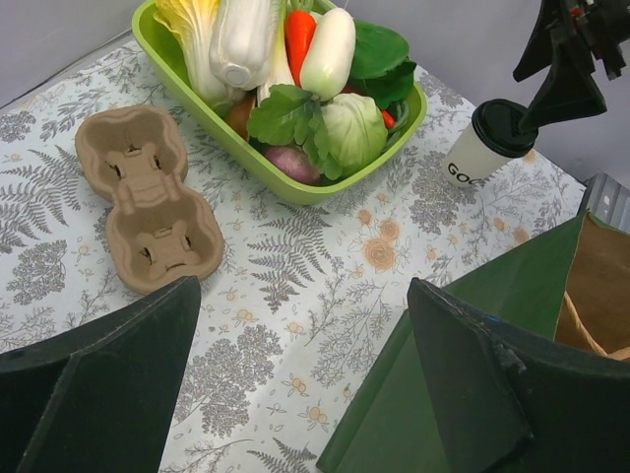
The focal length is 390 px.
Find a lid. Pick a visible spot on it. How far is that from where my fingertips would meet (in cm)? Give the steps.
Where the fingertips would meet: pixel (303, 286), depth ≈ 14.9 cm
Lid: pixel (497, 117), depth ≈ 50.2 cm
Forward = object depth - fingertip depth = 50.2 - 14.9 = 35.3 cm
Right of the fingertips ≈ 25.1 cm
Down from the fingertips ≈ -17.8 cm
Total distance = √(forward² + right² + down²) = √(35.3² + 25.1² + (-17.8)²) = 46.8 cm
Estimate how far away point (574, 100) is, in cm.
38.0
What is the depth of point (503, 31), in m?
0.616
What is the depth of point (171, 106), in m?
0.524
